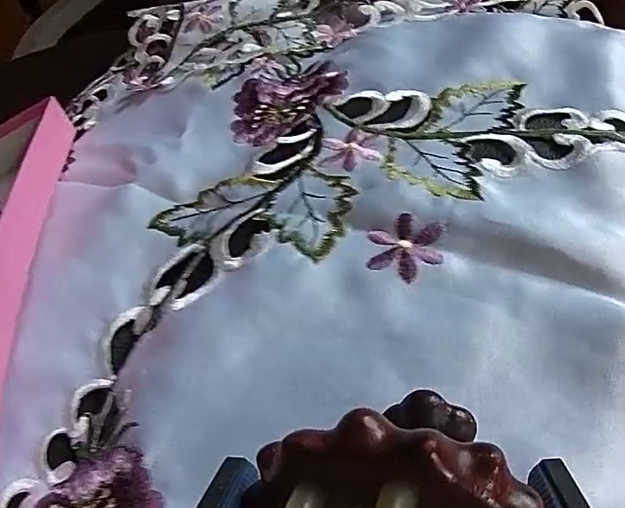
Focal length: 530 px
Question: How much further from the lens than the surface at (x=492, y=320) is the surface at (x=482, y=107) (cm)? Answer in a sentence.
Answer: The front-to-back separation from the surface at (x=492, y=320) back to the surface at (x=482, y=107) is 7 centimeters.

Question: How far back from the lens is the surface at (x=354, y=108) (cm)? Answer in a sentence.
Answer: Along the camera's viewing axis, the surface at (x=354, y=108) is 25 centimeters out.

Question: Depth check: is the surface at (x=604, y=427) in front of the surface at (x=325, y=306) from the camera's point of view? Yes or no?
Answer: Yes

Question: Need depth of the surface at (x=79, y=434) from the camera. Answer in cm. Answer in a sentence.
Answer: The surface at (x=79, y=434) has a depth from the camera of 18 centimeters.

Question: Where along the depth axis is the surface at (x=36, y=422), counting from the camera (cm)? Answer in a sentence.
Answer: The range from the camera to the surface at (x=36, y=422) is 19 centimeters.

